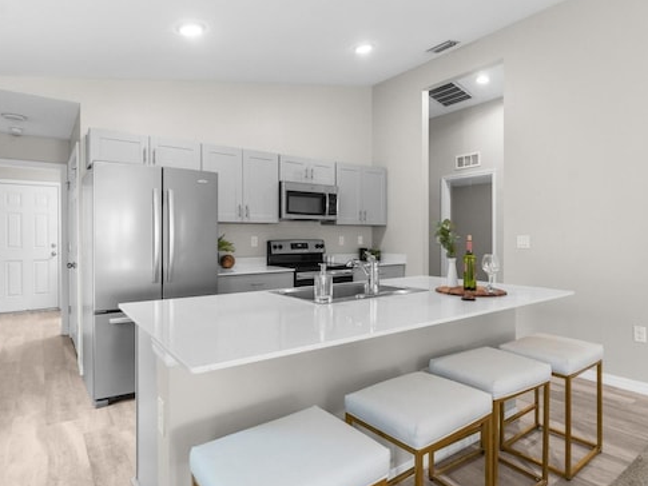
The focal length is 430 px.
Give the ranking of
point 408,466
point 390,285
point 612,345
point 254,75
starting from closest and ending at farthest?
point 408,466 < point 390,285 < point 612,345 < point 254,75

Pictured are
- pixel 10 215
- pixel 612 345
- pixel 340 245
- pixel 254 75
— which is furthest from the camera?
pixel 10 215

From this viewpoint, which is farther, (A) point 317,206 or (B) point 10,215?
(B) point 10,215

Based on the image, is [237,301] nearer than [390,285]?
Yes

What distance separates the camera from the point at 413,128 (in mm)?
4871

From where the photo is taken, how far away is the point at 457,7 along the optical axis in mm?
3376

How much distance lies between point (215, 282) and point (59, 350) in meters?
2.33

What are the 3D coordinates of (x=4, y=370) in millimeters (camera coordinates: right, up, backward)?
(-2798, -1124, -3912)

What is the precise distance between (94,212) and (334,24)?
7.42ft

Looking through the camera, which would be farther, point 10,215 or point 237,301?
point 10,215

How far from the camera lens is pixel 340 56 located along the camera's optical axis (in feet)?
13.6

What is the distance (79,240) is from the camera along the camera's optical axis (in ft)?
13.3

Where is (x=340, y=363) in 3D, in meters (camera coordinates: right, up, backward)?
(0.07, -0.52, -1.84)

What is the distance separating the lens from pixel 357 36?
12.1 ft

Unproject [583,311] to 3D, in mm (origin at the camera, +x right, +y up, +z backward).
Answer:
(2086, -553, -3363)

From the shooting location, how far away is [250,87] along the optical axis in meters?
4.65

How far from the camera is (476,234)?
5.81m

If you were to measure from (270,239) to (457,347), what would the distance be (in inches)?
111

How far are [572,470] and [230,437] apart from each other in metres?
1.71

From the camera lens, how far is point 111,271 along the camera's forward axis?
3.10 metres

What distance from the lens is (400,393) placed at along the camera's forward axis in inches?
60.8

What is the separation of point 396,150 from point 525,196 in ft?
5.84

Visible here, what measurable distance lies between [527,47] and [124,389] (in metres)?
4.29
